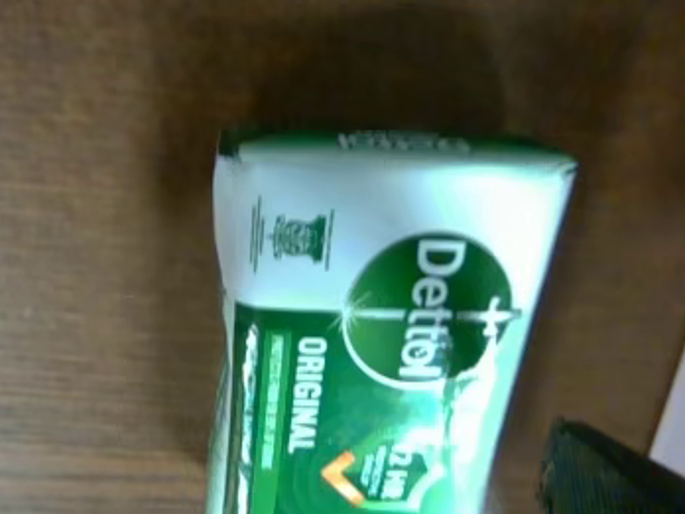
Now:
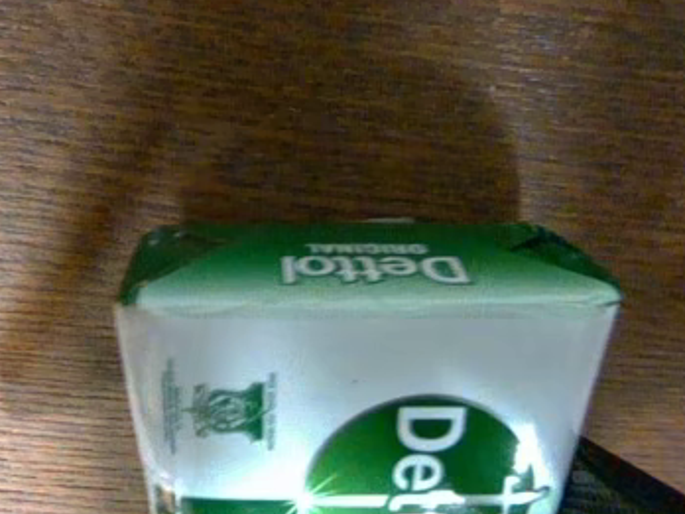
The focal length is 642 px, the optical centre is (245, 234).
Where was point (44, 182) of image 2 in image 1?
[127, 102]
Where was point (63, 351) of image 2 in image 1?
[131, 240]
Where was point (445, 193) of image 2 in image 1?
[427, 106]
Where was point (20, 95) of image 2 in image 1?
[106, 32]
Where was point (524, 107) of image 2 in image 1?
[484, 37]
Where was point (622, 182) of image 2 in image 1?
[560, 95]
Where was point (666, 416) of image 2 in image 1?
[602, 287]
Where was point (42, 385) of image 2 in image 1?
[112, 269]
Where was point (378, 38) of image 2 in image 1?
out of view
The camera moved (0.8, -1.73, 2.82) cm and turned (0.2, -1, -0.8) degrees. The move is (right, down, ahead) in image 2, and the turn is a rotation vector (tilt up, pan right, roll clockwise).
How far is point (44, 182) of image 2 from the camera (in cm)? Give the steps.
In image 1: (127, 102)
Lens distortion: small
Corrected for the turn = (127, 102) rotated by (-0.2, 1, 0.8) degrees = (140, 103)
Parallax in x = 140 − 44 = 96 px
Pixels from centre = 140 − 245 = -105 px
Depth = (focal length × move right − pixels from centre × move ahead) / parallax = (642 × 0.8 − (-105) × 2.82) / 96 = (513.6 − (-296.1)) / 96 = 809.7 / 96 = 8.4 cm
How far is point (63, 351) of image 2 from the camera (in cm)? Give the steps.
In image 1: (131, 240)
Lens distortion: small
Corrected for the turn = (131, 240) rotated by (-0.2, 1, 0.8) degrees = (142, 241)
Parallax in y = 241 − 351 = -110 px
Pixels from centre = 241 − 234 = 7 px
Depth = (focal length × move down − pixels from centre × move ahead) / parallax = (642 × (-1.73) − 7 × 2.82) / (-110) = (-1110.66 − 19.74) / (-110) = -1130.4 / (-110) = 10.3 cm
